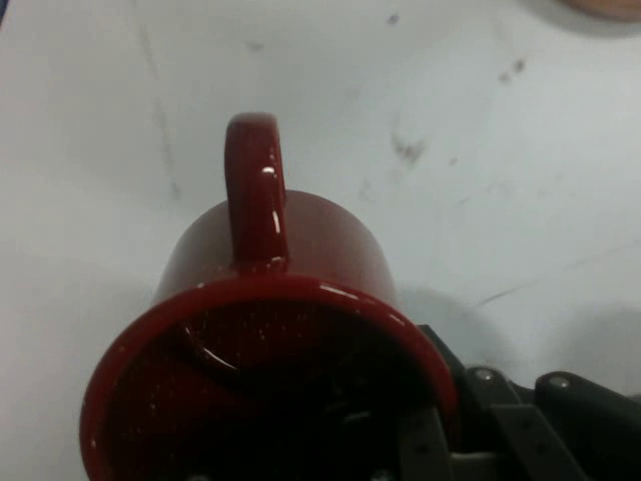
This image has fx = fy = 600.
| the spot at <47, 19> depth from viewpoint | 15 in |
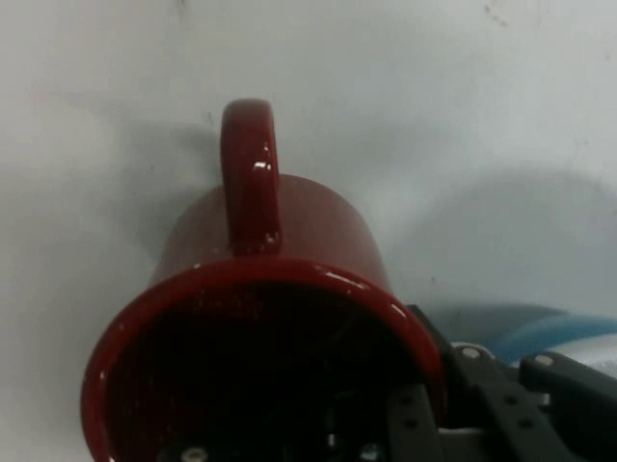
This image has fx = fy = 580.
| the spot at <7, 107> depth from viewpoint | 9 in |
